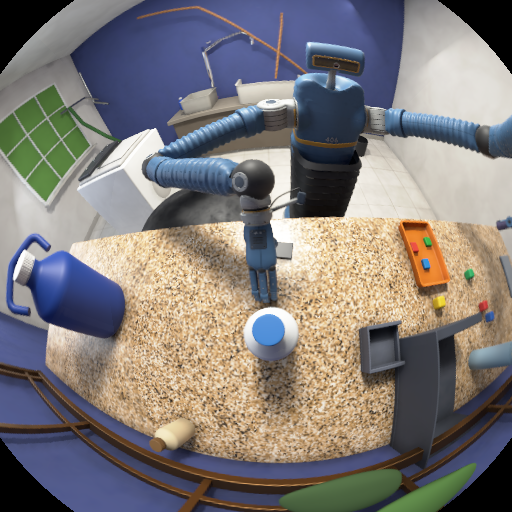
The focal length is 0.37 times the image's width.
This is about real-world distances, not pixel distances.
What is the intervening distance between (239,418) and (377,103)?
11.647 ft

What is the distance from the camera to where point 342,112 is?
0.547 m

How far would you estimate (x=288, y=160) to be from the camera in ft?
7.023

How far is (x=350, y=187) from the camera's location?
31.43 inches

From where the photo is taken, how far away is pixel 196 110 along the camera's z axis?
1.764 metres

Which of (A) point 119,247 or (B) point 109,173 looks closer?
(A) point 119,247

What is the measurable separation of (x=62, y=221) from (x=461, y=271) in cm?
356.6

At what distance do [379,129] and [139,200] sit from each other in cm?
168.7

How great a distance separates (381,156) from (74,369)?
359.4 cm

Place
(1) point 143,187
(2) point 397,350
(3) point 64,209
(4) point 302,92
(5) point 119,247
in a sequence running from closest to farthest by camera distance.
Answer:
(2) point 397,350, (4) point 302,92, (5) point 119,247, (1) point 143,187, (3) point 64,209

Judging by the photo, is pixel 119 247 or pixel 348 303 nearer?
pixel 348 303

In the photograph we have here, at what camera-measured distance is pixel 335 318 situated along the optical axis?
418 millimetres

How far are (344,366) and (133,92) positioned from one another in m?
3.608

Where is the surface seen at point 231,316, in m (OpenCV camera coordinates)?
(-0.061, 0.152, 0.455)

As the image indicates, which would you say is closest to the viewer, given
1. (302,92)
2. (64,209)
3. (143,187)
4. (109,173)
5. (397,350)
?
(397,350)

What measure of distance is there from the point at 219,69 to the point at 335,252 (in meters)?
2.741

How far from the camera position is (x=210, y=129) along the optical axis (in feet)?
1.868

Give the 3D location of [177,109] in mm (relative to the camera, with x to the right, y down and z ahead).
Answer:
(-1175, -2192, 2062)

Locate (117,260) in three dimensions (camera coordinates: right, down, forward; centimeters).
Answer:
(-53.4, 1.7, 59.4)

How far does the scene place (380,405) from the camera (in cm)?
28.8

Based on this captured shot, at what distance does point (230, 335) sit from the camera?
1.418 feet

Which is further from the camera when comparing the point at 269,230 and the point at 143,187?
the point at 143,187

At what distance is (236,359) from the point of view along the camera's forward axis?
40.3 centimetres
